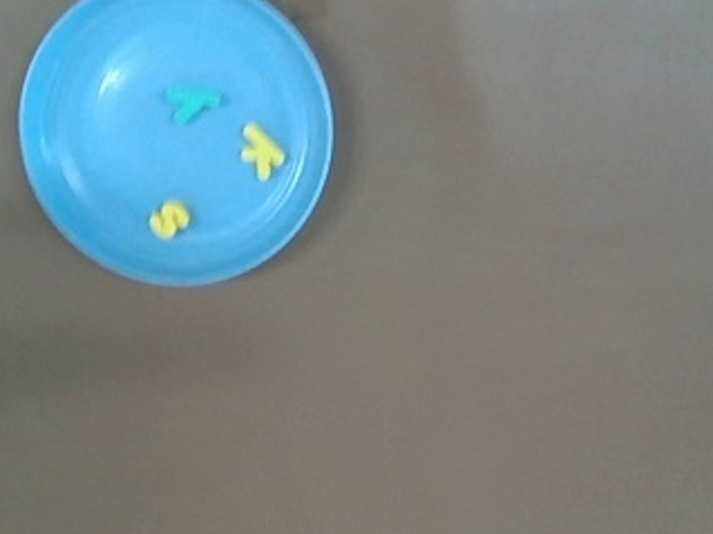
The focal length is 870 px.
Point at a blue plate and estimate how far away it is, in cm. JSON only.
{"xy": [175, 108], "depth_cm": 56.5}
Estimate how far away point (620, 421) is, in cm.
62.9
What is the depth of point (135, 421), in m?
0.615
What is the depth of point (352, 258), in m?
0.597
